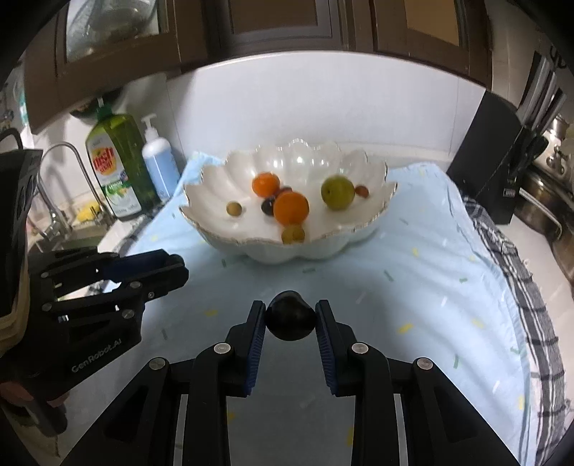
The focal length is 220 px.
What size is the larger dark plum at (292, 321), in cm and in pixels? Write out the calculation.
Actual size: about 2.8 cm
Edges: (272, 299), (306, 336)
Apparent size = sqrt((306 - 272)^2 + (336 - 299)^2) = 50 px
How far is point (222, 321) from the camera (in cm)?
20.3
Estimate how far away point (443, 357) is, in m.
0.146
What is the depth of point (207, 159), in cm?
39.5
